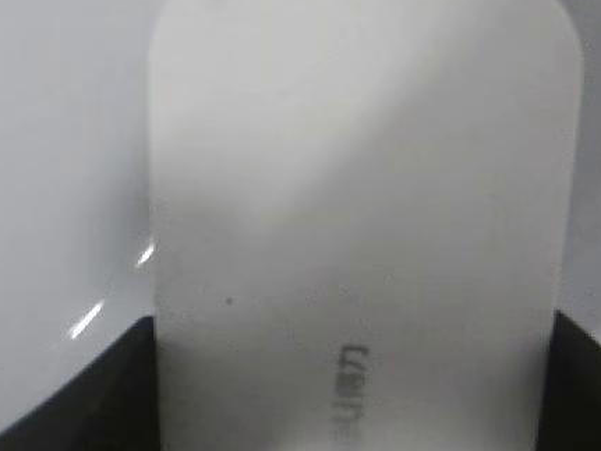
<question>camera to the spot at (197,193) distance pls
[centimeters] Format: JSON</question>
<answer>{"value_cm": 10.8}</answer>
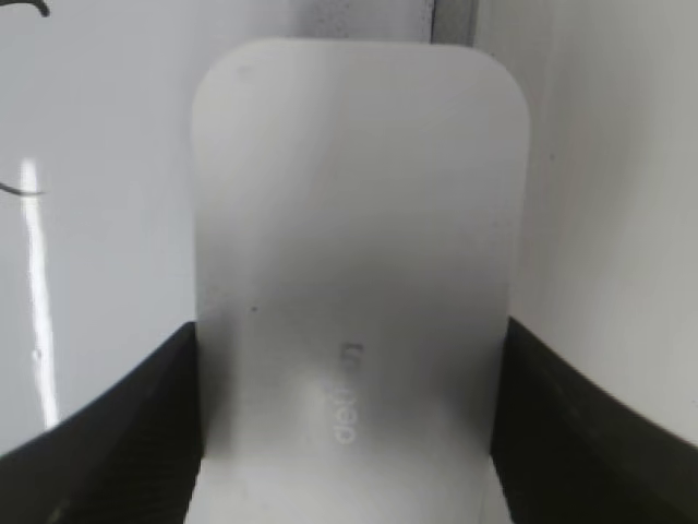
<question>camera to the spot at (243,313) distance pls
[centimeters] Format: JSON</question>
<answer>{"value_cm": 11.1}</answer>
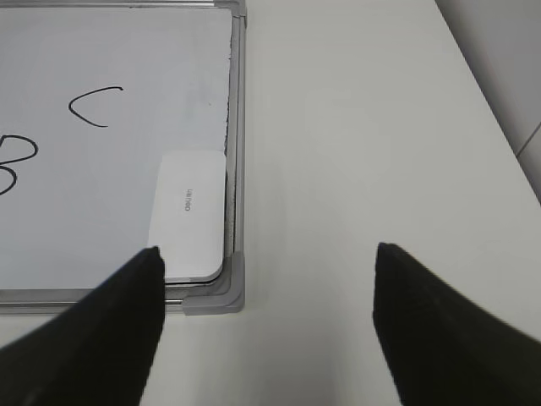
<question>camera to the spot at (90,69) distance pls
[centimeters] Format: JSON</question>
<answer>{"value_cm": 50.3}</answer>
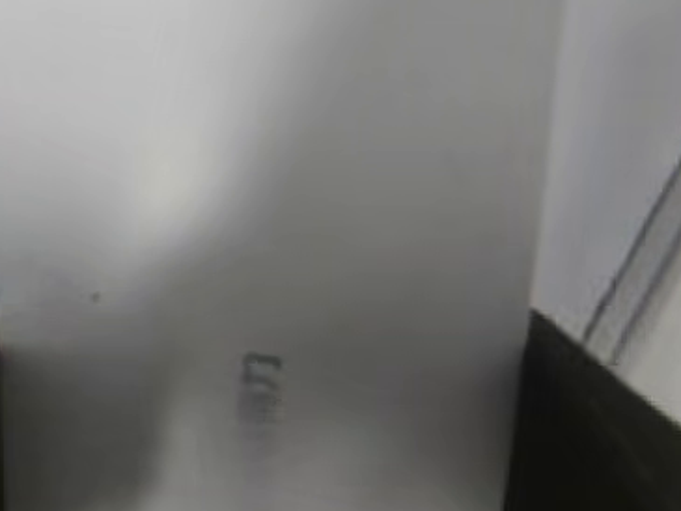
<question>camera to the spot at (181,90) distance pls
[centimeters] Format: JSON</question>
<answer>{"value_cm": 10.4}</answer>
